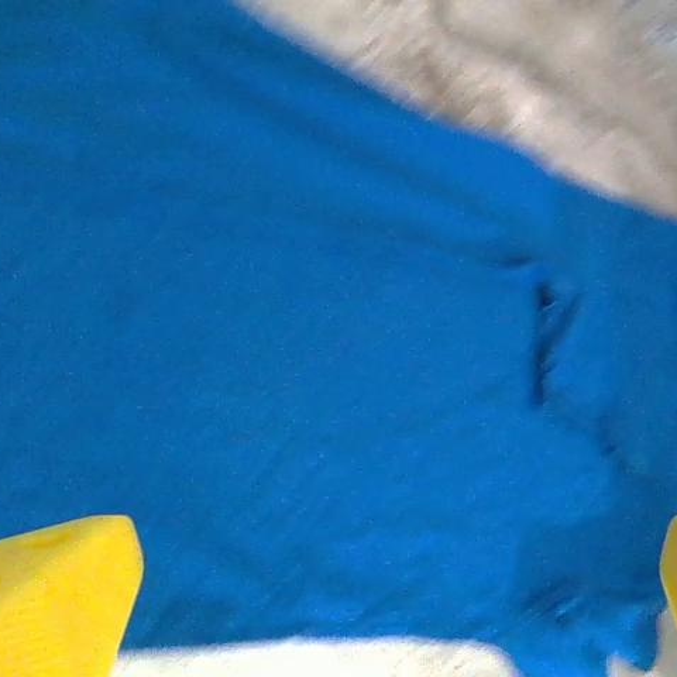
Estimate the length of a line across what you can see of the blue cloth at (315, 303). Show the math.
Actual size ≈ 31.9 cm
Edge pixels: (293, 635), (332, 68)
Size in the image = √((332 − 293)² + (635 − 68)²) = 568 px
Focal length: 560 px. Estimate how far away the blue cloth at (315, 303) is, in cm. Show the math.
Distance from the camera = focal length × actual size / size in the image = 560 × 31.9 / 568 = 31.5 cm
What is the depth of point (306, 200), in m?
0.312
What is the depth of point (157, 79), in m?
0.270
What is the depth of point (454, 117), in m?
0.389
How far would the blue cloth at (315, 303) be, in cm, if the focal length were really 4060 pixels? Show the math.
Distance from the camera = focal length × actual size / size in the image = 4060 × 31.9 / 568 = 228.0 cm
